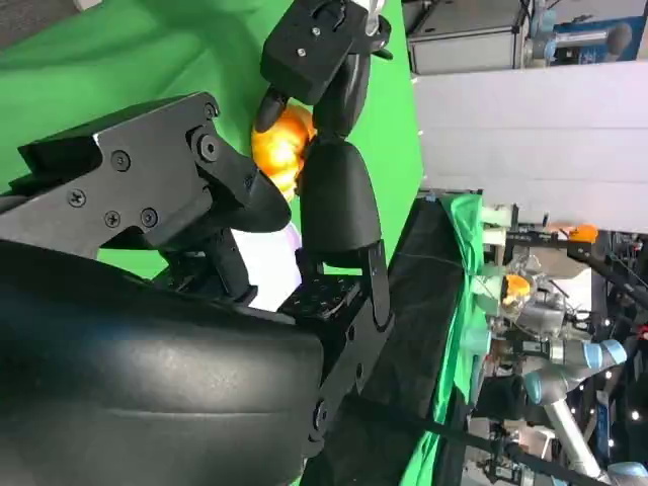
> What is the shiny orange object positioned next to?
Black robotic fingers
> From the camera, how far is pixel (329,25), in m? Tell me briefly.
Approximately 0.315 m.
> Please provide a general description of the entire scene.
Black robotic hands with jointed fingers surround a shiny orange object above a bright green surface. The view is rotated sideways, and the background shows a white wall or panel along with several robotic arms that are grey and white with blue-toned joint covers. Another green-covered table and assorted equipment are also visible in the background.
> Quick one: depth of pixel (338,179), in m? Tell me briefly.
The depth is 0.135 m.
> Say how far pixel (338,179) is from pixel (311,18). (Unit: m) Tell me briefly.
The distance is about 0.241 m.
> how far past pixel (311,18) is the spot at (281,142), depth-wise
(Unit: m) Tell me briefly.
0.073 m behind.
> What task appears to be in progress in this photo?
Grasping or handling an object
